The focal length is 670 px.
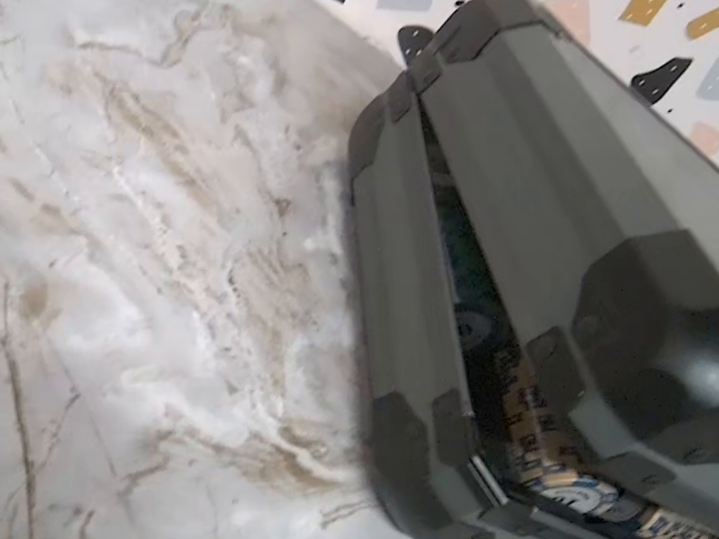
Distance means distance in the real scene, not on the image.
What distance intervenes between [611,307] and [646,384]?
0.023 m

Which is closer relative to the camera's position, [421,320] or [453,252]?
[421,320]

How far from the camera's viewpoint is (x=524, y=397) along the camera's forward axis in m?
0.294

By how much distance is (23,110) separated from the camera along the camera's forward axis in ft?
0.744

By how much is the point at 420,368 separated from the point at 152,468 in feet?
0.353

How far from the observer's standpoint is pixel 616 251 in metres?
0.217

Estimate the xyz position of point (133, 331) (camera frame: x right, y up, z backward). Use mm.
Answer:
(-76, -20, -214)

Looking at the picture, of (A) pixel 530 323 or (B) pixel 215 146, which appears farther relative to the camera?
(B) pixel 215 146

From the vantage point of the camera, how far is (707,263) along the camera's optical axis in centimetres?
20.9

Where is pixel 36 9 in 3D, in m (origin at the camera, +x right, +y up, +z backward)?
(-0.132, 0.100, -0.258)

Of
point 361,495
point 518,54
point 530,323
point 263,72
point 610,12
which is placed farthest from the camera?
point 610,12

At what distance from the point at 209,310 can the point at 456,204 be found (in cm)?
12.4

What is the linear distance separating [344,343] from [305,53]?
184 millimetres

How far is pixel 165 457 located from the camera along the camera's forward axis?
199 millimetres

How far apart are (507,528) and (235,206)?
15.5 centimetres

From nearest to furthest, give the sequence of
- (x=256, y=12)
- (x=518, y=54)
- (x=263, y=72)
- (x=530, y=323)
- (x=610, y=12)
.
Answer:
(x=530, y=323) → (x=518, y=54) → (x=263, y=72) → (x=256, y=12) → (x=610, y=12)

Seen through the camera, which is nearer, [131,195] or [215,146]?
[131,195]

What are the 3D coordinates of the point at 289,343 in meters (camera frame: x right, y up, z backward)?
(-0.030, -0.029, -0.268)

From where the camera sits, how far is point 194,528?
0.194 metres

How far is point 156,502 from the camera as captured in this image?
188 millimetres

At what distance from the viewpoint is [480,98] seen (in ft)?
0.967

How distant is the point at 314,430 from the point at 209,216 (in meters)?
0.091

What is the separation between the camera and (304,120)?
1.190ft
